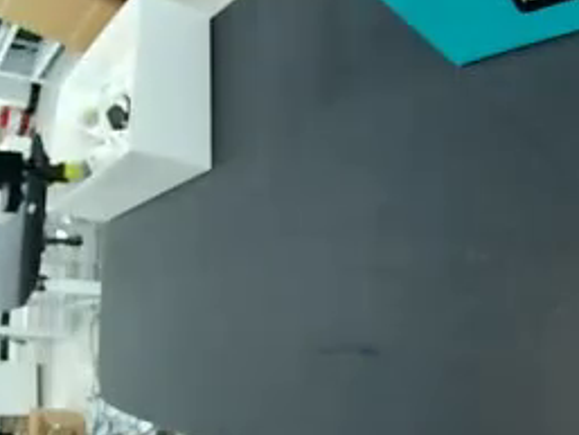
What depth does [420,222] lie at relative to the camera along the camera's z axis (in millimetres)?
456

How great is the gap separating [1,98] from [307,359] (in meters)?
5.298

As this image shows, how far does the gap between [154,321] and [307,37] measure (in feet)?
1.695

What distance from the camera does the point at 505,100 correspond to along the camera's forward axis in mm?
409

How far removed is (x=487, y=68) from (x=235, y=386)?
0.490 m

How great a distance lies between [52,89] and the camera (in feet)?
14.631

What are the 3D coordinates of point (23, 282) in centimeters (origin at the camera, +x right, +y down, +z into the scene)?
(-98.8, 22.1, 157.6)

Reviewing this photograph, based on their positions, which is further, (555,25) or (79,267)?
(79,267)

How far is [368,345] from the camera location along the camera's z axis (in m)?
0.471

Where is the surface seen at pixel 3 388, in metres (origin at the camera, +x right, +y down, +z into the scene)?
(-2.310, 1.347, 3.192)

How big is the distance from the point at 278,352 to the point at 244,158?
0.890 feet

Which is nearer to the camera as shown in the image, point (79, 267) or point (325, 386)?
point (325, 386)

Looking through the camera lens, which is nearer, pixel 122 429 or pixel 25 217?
pixel 25 217

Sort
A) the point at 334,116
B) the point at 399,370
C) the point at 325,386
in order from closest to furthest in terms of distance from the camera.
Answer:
1. the point at 399,370
2. the point at 325,386
3. the point at 334,116

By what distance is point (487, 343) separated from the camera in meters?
0.383

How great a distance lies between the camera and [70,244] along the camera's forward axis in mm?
1861

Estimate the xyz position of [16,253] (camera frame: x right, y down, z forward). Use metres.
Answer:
(-1.045, 0.111, 1.629)

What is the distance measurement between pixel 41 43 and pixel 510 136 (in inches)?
215.71

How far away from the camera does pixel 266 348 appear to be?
57.3cm

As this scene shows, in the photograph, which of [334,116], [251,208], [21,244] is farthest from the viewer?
[21,244]

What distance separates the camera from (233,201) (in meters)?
0.672

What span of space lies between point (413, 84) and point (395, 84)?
0.076 ft

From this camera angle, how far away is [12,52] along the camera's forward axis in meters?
4.566
